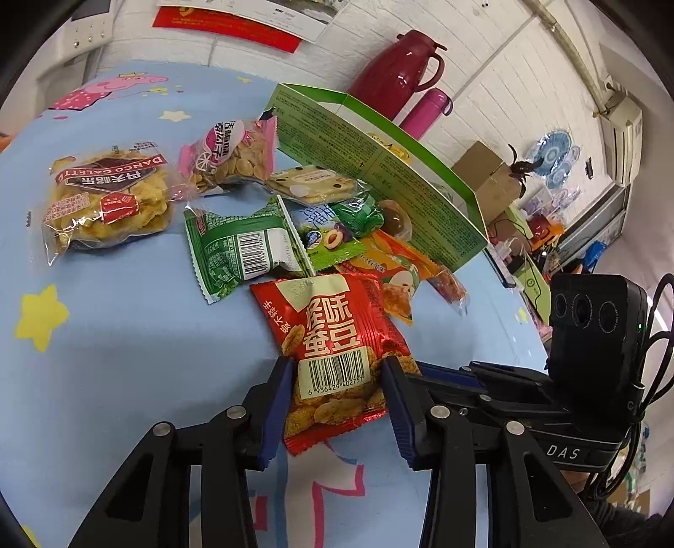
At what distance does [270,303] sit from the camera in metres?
0.129

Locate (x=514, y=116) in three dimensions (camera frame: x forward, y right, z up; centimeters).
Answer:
(61.3, 65.4, 66.7)

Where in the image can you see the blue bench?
(105,337)

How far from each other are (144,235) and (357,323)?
132 millimetres

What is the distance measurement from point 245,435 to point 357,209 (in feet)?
0.575

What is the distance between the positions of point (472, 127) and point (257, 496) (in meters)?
1.021

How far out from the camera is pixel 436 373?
5.46 inches

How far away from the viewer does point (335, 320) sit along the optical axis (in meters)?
0.118

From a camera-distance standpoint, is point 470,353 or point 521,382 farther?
point 470,353

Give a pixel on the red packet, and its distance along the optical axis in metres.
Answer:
[333,350], 0.112 metres

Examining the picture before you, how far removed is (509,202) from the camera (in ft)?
2.718

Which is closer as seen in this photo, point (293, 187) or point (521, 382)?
point (521, 382)

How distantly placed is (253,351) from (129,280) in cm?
7.9

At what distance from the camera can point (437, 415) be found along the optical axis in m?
0.074

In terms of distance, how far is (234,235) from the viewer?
0.123 meters

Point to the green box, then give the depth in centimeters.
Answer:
(379, 169), 22.4 centimeters

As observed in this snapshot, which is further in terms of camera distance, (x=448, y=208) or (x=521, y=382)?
(x=448, y=208)

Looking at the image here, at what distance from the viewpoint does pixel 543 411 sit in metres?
0.092

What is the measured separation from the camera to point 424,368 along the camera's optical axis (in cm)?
14.2

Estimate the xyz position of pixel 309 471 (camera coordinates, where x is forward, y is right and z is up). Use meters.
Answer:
(0.104, -0.014, -0.084)
